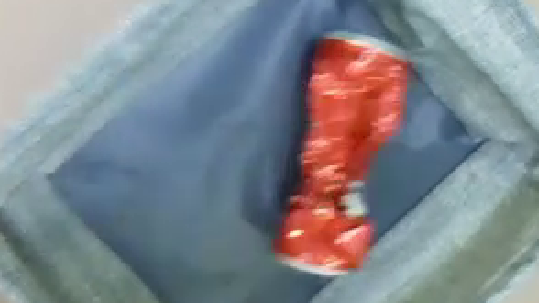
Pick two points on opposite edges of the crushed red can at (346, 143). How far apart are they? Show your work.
True size ≈ 12.5 cm
Opposite edges: (320, 272), (368, 36)
Size in pixels = √((368 - 320)² + (272 - 36)²) = 241 px
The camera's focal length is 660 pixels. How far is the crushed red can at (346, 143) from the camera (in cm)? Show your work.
Depth = focal length · true size / size in pixels = 660 · 12.5 / 241 = 34.2 cm
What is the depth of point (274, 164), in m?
0.376
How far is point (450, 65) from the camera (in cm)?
37.0
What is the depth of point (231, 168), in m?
0.370
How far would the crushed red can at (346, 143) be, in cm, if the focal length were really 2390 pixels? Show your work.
Depth = focal length · true size / size in pixels = 2390 · 12.5 / 241 = 124.0 cm
